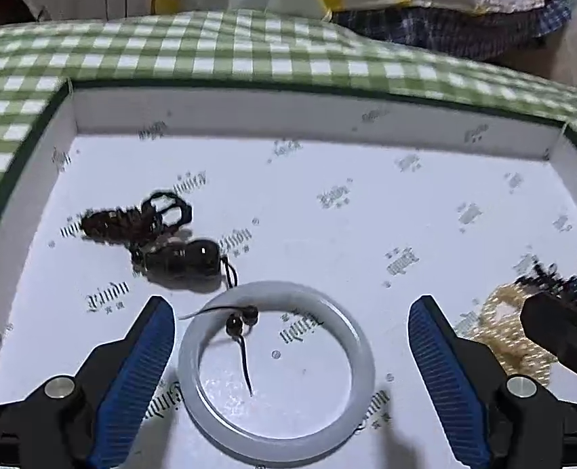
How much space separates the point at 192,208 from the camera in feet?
0.63

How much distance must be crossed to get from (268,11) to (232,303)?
35.6cm

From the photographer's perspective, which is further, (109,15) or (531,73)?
(531,73)

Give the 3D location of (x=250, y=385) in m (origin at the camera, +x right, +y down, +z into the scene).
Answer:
(-0.013, 0.054, 0.142)

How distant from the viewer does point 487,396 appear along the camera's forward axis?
0.244 ft

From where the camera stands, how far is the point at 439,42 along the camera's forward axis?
2.092ft

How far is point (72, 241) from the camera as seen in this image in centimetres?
16.9

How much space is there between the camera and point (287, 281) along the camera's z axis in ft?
0.57

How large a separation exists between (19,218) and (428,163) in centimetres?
22.1

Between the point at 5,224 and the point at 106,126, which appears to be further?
the point at 106,126

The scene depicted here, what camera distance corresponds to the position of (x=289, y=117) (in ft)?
0.74

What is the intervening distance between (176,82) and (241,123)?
43 millimetres

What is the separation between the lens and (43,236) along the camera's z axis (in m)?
0.17

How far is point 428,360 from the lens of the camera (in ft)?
0.34

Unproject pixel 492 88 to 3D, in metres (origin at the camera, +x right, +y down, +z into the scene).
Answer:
(0.178, -0.124, 0.316)

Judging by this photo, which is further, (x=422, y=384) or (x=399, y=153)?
(x=399, y=153)

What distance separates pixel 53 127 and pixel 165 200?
72 mm

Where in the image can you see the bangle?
(276, 374)
